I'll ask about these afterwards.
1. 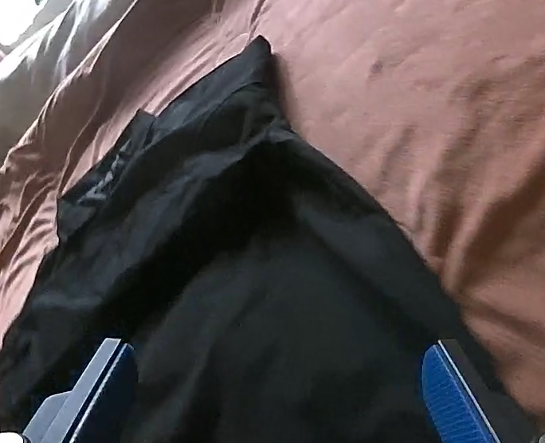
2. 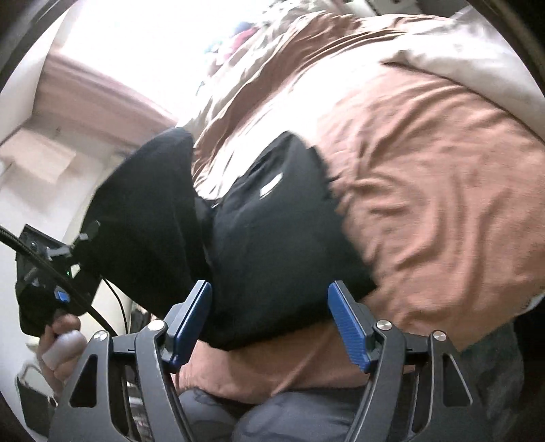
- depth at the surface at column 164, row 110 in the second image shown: 54.9 inches
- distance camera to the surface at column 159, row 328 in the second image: 2.8 inches
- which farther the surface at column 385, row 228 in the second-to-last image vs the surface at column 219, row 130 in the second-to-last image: the surface at column 219, row 130 in the second-to-last image
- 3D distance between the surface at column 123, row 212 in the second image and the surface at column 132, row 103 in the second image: 68.9 inches
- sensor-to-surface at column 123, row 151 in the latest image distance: 59.6 inches
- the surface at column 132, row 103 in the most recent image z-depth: 49.0 inches
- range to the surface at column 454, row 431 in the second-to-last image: 3.7 inches
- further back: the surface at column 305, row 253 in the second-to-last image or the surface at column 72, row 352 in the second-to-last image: the surface at column 72, row 352 in the second-to-last image
